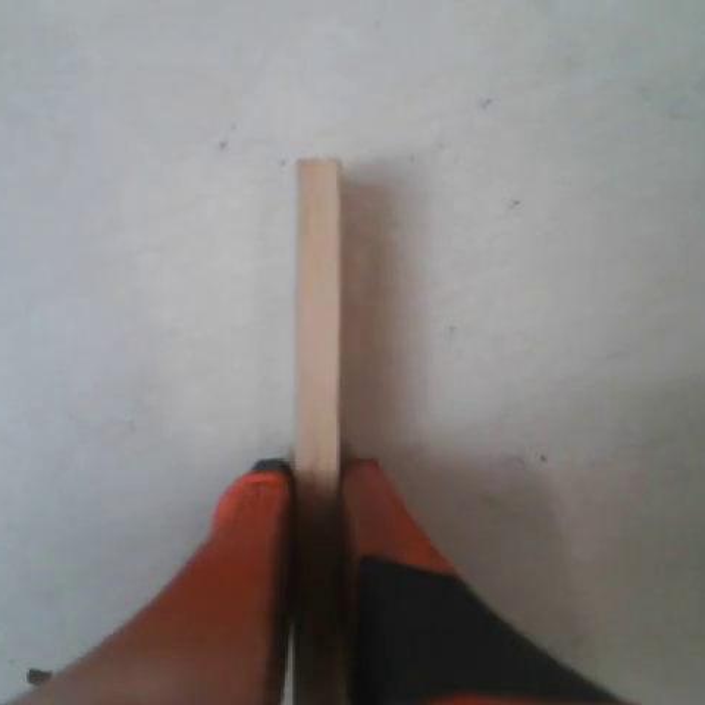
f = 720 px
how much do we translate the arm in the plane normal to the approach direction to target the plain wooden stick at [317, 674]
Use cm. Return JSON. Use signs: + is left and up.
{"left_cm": 0.1, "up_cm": -0.8}

